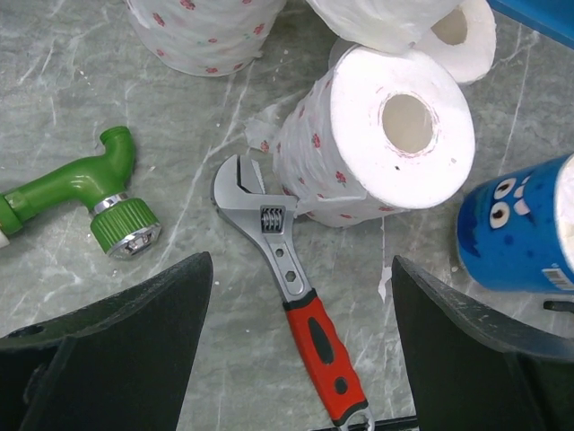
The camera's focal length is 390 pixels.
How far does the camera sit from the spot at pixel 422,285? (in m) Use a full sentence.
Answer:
The depth of the spot at pixel 422,285 is 0.108 m.
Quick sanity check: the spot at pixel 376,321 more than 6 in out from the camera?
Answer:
Yes.
